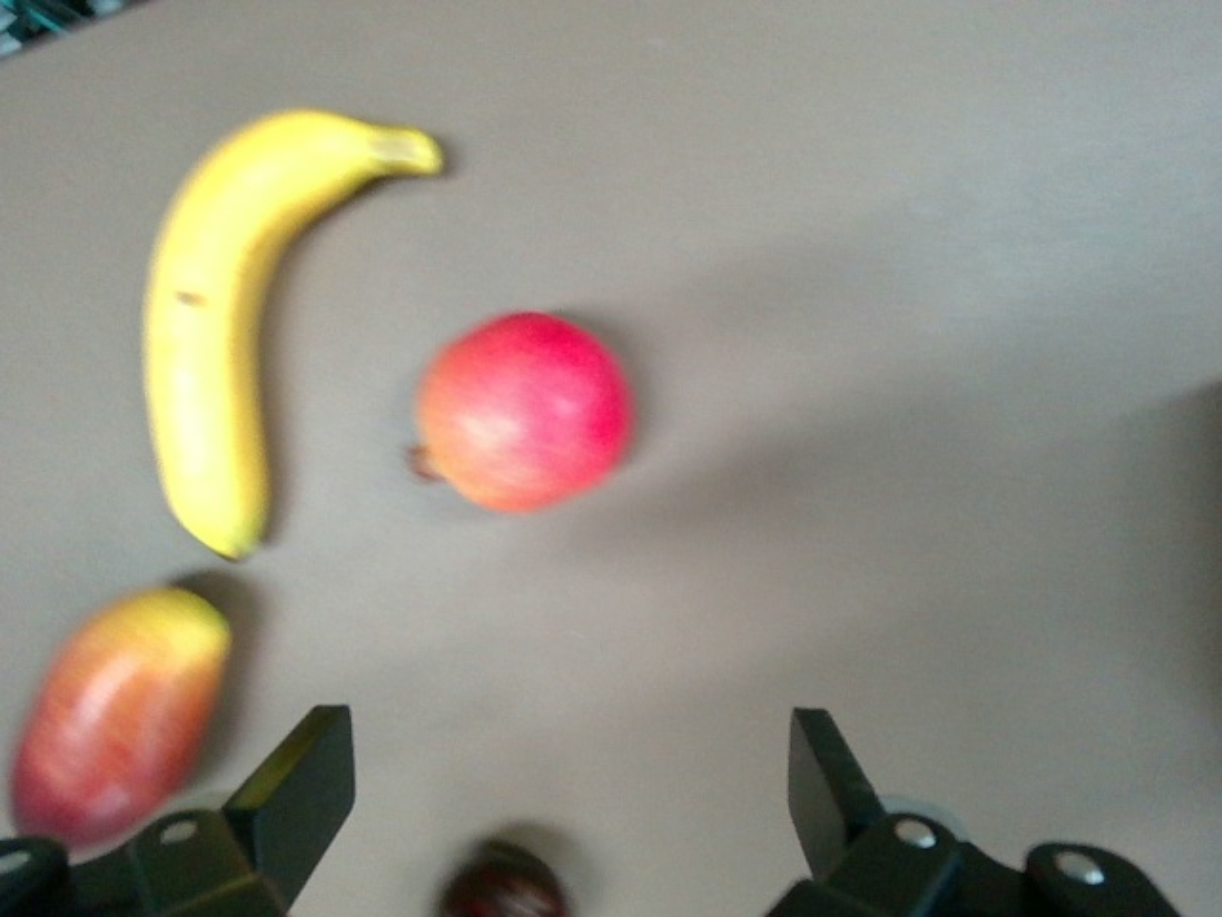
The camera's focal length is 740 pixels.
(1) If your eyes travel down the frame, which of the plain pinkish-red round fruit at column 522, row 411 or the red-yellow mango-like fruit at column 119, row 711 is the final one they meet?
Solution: The red-yellow mango-like fruit.
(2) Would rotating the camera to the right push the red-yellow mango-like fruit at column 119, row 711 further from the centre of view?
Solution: Yes.
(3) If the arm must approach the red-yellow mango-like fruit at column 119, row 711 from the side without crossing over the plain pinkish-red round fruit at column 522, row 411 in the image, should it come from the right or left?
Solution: Left.
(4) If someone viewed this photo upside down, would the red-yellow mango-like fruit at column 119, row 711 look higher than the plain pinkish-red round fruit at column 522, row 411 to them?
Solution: Yes.
